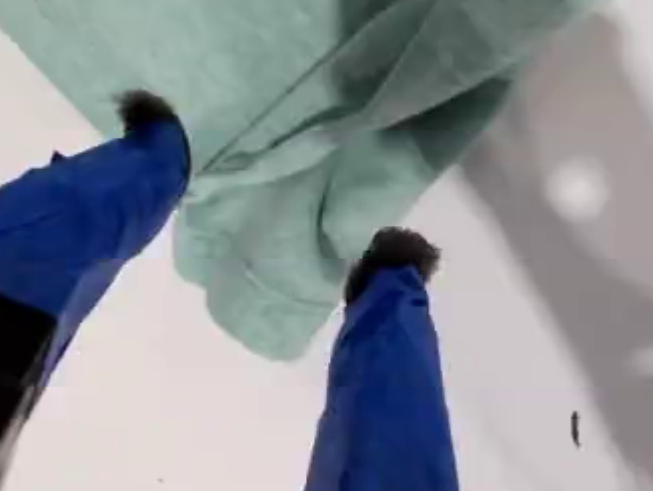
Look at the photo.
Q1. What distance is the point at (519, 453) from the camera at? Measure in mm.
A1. 277

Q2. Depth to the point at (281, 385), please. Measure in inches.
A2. 12.3

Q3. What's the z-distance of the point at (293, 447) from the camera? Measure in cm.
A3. 32.1

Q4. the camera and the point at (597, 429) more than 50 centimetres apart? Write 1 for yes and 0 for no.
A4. 0

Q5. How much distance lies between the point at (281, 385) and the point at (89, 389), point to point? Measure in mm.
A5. 89

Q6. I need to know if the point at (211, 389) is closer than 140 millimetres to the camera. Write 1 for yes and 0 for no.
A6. 0

